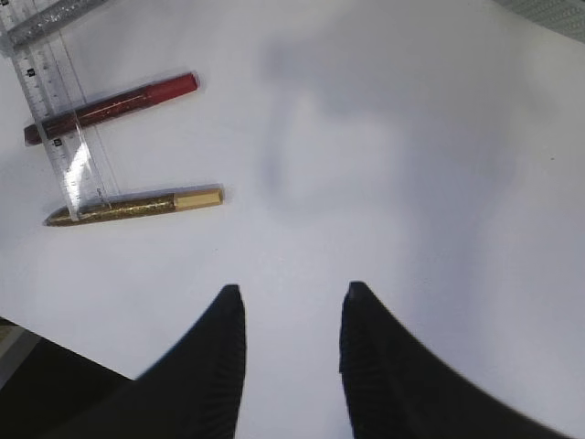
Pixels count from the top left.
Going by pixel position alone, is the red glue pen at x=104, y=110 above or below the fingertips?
above
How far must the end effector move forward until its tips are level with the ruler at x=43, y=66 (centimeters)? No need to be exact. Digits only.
23
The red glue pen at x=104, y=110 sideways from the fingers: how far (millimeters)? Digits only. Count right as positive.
-124
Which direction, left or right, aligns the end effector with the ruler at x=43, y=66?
left
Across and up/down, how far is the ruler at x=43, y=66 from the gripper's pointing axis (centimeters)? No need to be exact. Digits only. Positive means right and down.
-17, -3
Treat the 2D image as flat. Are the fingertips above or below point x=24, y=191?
below
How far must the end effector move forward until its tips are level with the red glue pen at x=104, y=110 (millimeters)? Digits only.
214
